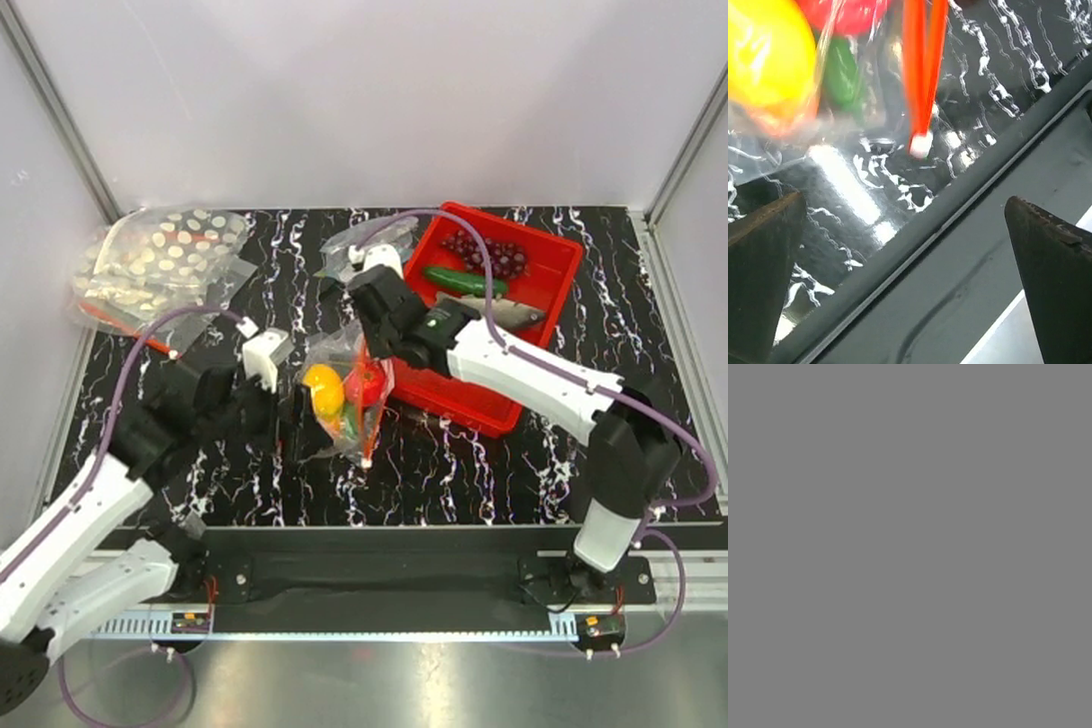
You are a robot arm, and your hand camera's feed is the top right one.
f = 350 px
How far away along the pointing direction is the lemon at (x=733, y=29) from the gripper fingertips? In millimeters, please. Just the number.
82

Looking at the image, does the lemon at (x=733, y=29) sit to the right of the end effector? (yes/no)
no

